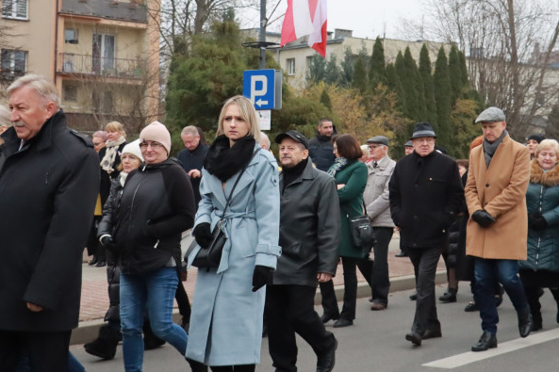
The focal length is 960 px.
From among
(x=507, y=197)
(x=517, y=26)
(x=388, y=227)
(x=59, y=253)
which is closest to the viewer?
(x=59, y=253)

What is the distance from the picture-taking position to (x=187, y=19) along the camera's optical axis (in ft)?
125

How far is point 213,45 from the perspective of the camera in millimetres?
23050

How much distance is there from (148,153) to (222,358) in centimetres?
174

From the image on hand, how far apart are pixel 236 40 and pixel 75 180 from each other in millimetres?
19578

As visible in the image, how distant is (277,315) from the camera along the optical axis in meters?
6.60

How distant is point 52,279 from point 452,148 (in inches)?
1467

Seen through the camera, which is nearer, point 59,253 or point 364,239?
point 59,253

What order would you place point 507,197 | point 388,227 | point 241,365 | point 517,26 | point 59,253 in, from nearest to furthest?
point 59,253
point 241,365
point 507,197
point 388,227
point 517,26

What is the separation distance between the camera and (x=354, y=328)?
9.51m

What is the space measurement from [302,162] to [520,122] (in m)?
35.5

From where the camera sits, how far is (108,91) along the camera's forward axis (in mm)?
33060

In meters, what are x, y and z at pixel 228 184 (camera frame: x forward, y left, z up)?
(5.53, 0.29, 0.01)

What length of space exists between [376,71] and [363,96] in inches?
142

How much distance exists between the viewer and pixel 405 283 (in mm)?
12585

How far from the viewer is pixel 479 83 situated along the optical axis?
4080 centimetres

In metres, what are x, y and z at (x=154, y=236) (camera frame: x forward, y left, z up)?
(6.28, 0.81, -0.33)

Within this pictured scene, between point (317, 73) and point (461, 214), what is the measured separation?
136 feet

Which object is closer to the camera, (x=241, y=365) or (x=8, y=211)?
(x=8, y=211)

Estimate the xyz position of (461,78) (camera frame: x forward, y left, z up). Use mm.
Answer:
(40580, -7785, 4597)

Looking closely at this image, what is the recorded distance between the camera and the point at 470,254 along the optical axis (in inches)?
323

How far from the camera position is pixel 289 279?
6.48 meters

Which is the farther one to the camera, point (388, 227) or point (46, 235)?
point (388, 227)
